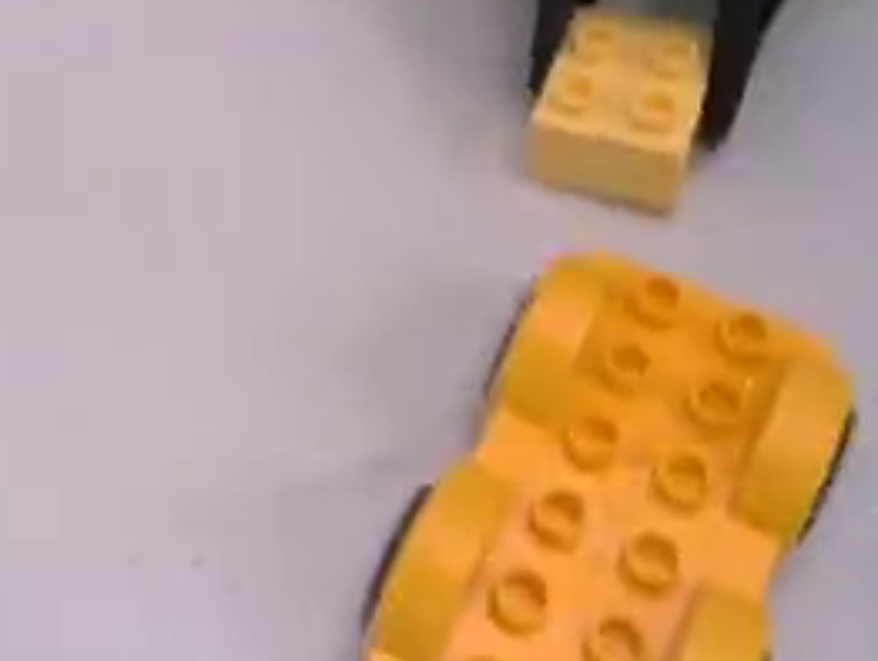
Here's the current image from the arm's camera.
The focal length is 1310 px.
Let's figure out how wide the small yellow block at pixel x=611, y=122 is.
3.2cm.

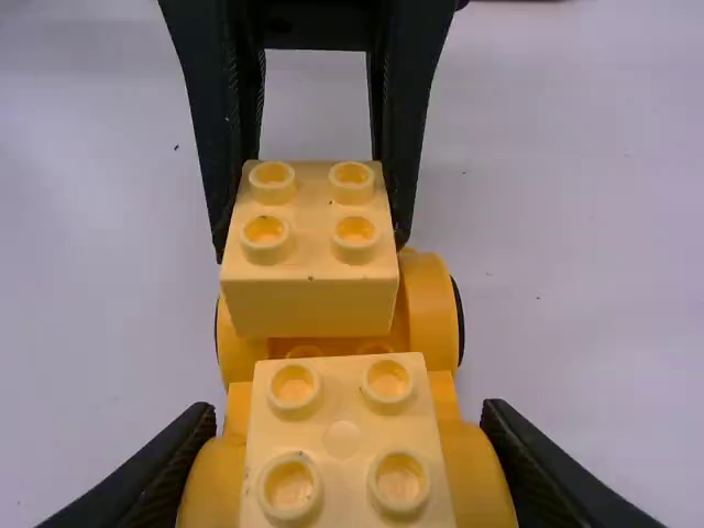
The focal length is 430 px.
Let's figure out how wide the yellow block at pixel x=309, y=270 is.
3.2cm.

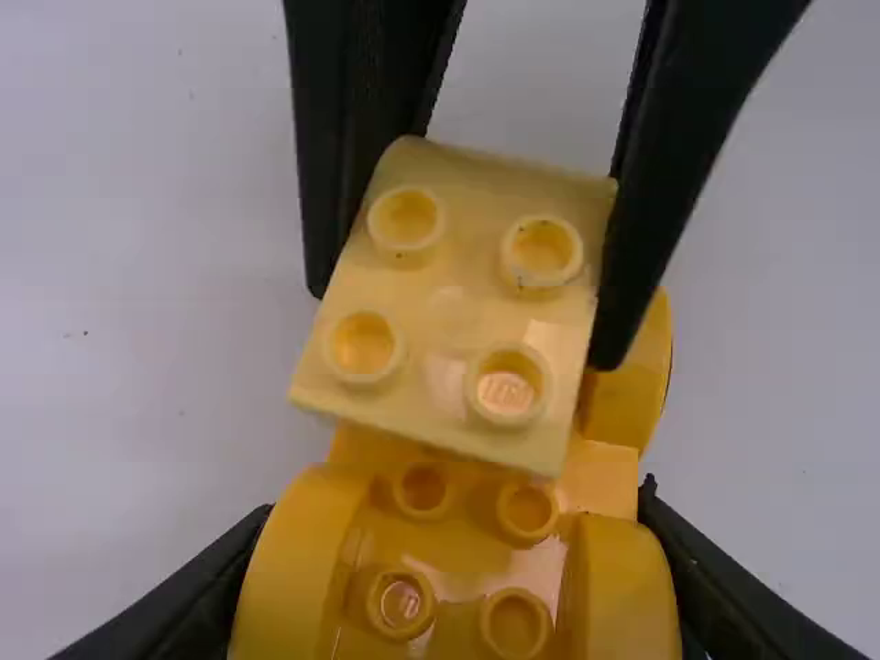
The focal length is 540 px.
Let's figure out how wide the block at pixel x=447, y=343 is.
3.3cm.

